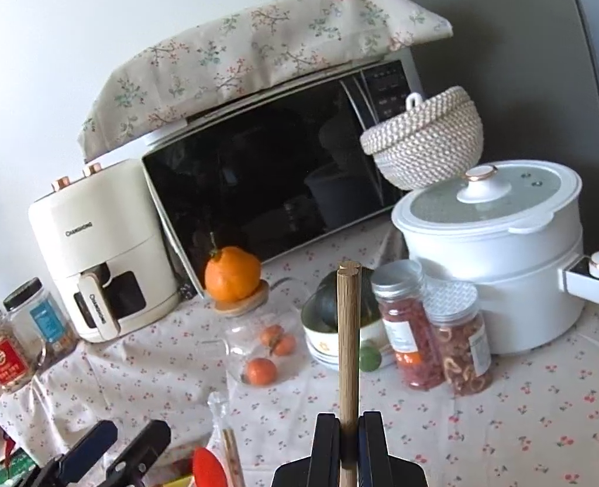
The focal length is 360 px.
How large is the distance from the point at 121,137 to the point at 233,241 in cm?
24.6

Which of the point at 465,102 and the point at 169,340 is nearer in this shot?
the point at 465,102

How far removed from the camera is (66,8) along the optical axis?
31.43 inches

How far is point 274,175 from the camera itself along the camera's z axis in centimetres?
68.8

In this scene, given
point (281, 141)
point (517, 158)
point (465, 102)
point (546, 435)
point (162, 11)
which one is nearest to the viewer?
point (546, 435)

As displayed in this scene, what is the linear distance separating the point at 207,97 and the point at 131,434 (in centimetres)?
61.3

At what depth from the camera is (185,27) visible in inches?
34.72

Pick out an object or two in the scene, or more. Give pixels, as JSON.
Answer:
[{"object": "red spoon", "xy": [213, 479]}]

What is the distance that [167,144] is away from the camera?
63.1cm

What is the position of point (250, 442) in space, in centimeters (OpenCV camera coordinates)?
(-6.6, 24.6, 49.9)

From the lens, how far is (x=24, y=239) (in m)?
0.892

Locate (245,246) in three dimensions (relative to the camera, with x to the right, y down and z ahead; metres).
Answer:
(-0.088, 0.003, 0.703)

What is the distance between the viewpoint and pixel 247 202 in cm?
68.7

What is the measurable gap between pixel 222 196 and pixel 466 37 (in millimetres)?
553

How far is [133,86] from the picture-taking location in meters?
0.576

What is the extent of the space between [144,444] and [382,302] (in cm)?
30.2

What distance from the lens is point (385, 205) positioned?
741mm

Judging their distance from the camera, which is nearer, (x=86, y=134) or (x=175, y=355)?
(x=86, y=134)
